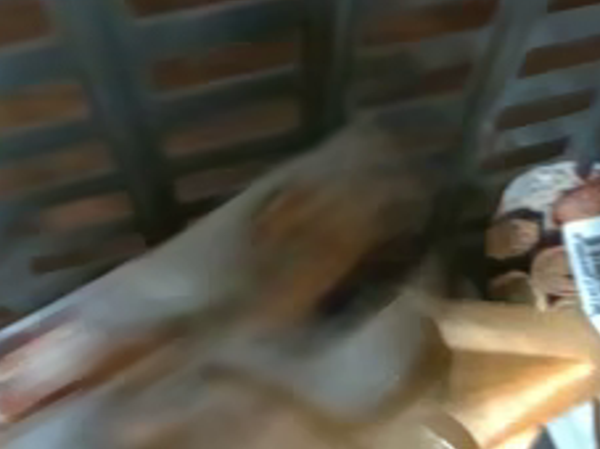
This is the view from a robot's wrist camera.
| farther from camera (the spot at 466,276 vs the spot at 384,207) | The spot at 466,276 |
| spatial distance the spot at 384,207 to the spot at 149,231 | 54 mm |
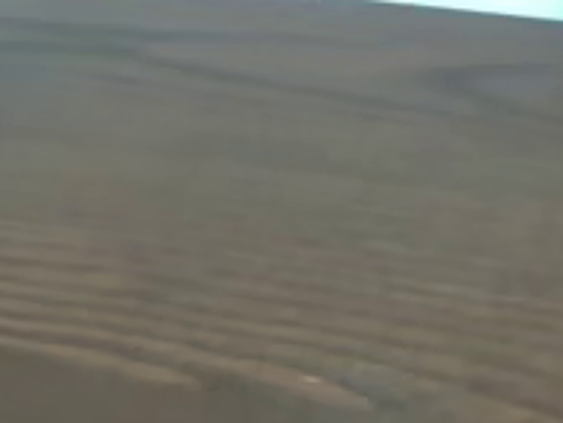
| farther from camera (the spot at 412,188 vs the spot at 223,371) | The spot at 412,188 |
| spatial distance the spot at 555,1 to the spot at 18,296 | 380 mm |
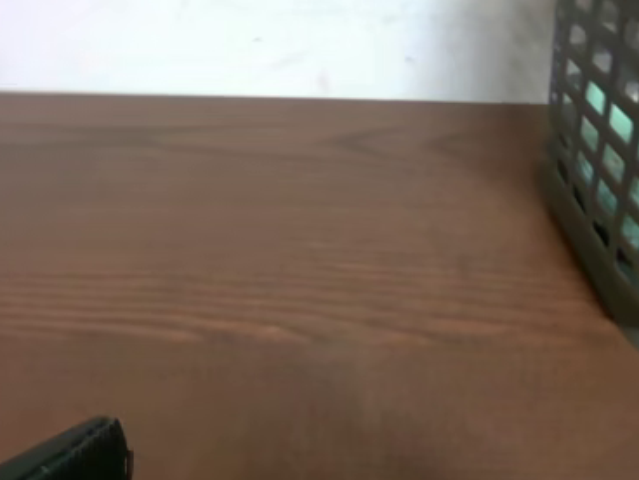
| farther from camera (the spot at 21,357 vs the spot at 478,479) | The spot at 21,357 |
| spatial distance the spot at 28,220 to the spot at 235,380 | 231 mm |
